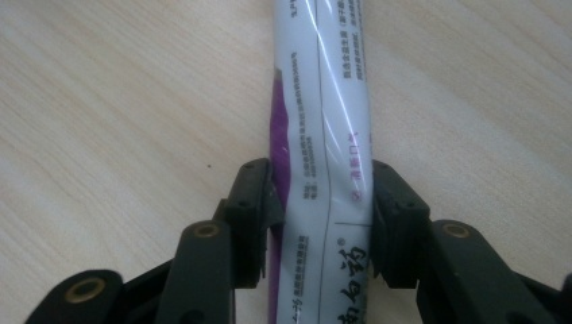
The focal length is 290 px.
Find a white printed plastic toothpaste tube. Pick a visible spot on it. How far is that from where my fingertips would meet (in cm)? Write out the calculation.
Where the fingertips would meet: pixel (308, 179), depth ~ 11.2 cm
White printed plastic toothpaste tube: pixel (320, 145), depth ~ 7.9 cm
Forward = object depth - fingertip depth = 7.9 - 11.2 = -3.3 cm
Right of the fingertips ~ 0.1 cm
Down from the fingertips ~ -1.1 cm
Total distance = sqrt(forward**2 + right**2 + down**2) = sqrt((-3.3)**2 + 0.1**2 + (-1.1)**2) = 3.5 cm
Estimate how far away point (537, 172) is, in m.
0.108
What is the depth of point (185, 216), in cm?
12.3
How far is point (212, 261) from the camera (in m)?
0.057
